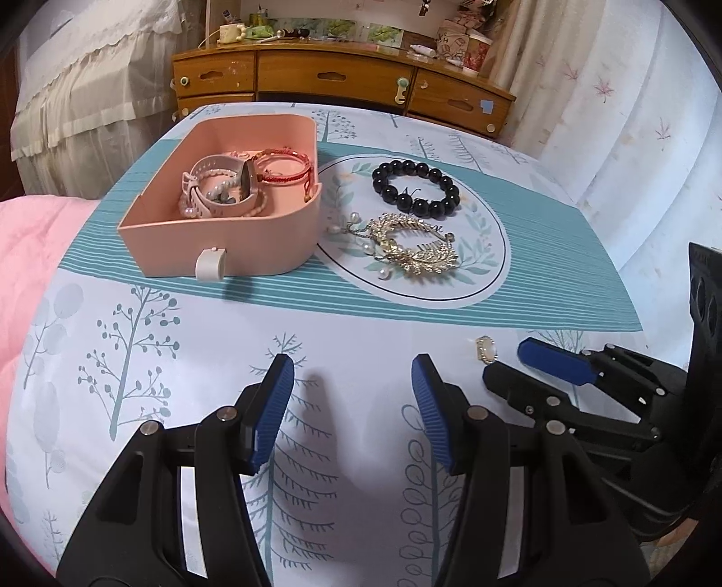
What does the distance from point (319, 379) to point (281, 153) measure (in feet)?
0.750

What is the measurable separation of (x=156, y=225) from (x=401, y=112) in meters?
0.872

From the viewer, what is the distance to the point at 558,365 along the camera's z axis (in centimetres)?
13.8

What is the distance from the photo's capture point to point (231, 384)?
5.28 inches

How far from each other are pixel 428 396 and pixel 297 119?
274 mm

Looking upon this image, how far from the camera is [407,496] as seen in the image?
11.1 centimetres

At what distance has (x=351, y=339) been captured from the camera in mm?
162

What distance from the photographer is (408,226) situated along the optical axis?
0.736ft

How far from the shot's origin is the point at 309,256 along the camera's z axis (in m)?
0.194

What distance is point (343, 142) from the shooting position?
30.8 cm

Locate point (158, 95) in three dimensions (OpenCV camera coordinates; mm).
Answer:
(-753, -724, 674)

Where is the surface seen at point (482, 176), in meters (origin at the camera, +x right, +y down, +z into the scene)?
(0.170, -0.143, 0.320)

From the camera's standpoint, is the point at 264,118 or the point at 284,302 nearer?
the point at 284,302

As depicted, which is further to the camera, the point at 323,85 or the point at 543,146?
the point at 323,85

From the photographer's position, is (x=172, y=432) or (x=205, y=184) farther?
(x=205, y=184)

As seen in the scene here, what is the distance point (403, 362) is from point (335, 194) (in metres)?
0.159

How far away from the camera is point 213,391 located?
13.0 centimetres

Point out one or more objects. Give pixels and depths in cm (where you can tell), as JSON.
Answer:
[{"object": "wooden desk", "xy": [343, 81], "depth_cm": 69.6}, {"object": "red bracelet", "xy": [284, 170]}, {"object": "round pearl brooch", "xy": [486, 349], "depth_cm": 16.7}, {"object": "gold hair comb", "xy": [406, 246]}, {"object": "pink box", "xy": [289, 246], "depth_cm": 16.6}, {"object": "pink quilt", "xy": [27, 253]}]
